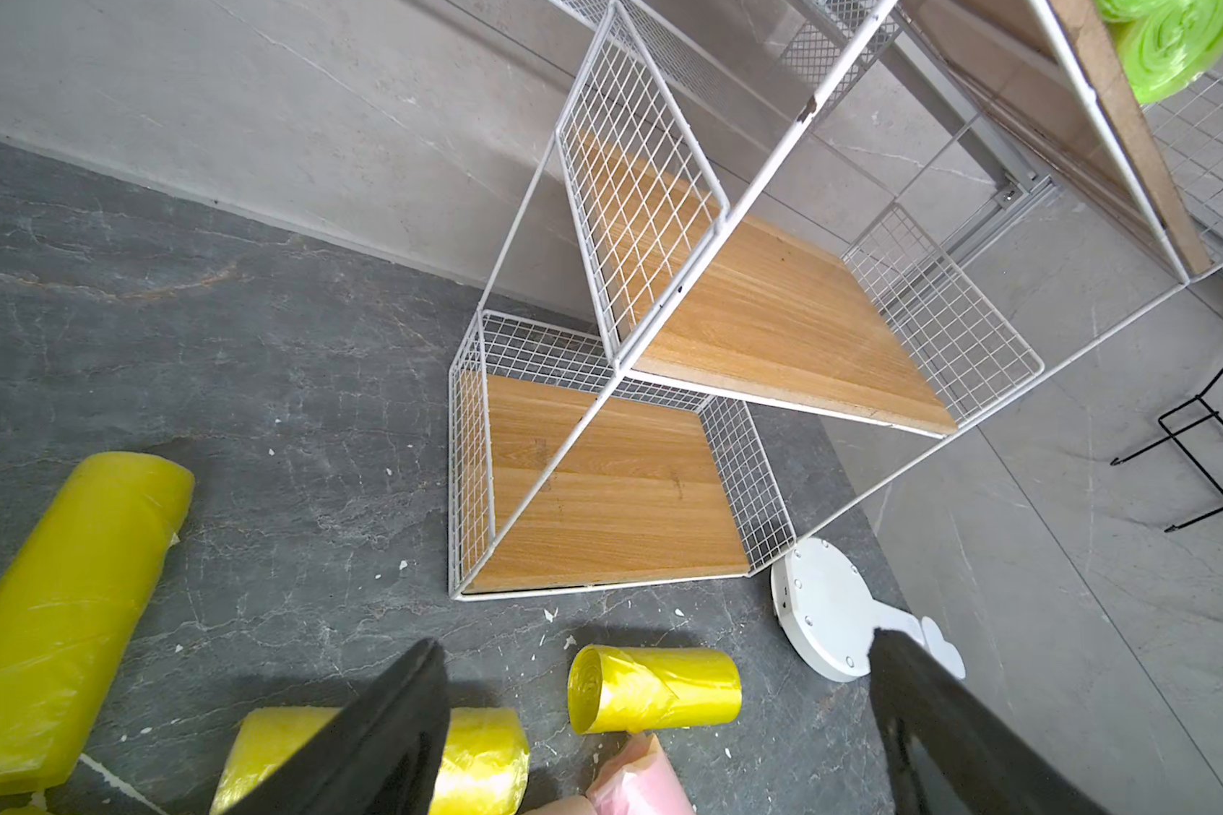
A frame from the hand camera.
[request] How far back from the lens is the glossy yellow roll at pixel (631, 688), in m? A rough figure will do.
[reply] I'd say 0.33 m.
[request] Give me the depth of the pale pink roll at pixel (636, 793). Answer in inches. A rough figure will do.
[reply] Close to 12 in.
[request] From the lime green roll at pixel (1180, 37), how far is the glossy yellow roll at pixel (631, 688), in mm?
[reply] Approximately 395 mm.
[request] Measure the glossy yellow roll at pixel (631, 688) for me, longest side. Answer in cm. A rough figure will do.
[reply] It's 13 cm long.
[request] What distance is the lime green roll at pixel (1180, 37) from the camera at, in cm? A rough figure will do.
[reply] It's about 17 cm away.
